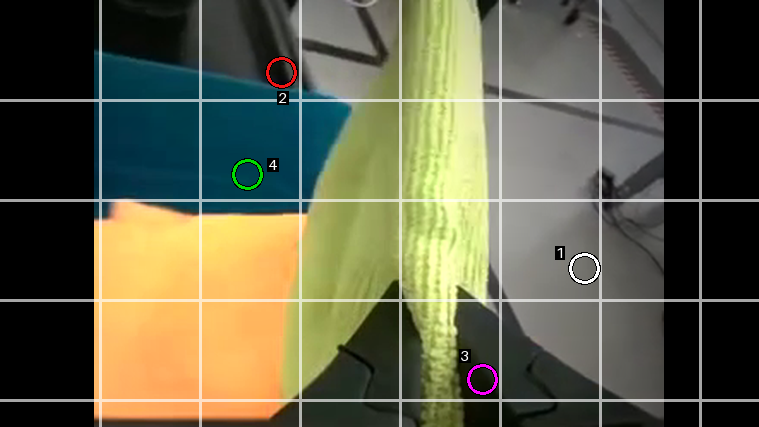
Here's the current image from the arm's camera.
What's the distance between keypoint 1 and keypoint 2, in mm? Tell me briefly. 1933 mm
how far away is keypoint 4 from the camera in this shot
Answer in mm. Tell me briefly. About 293 mm.
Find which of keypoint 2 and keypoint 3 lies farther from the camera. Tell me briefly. Looks like keypoint 2.
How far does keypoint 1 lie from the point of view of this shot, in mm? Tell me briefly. 2084 mm from the camera.
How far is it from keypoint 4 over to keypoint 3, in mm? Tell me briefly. Straight line: 242 mm.
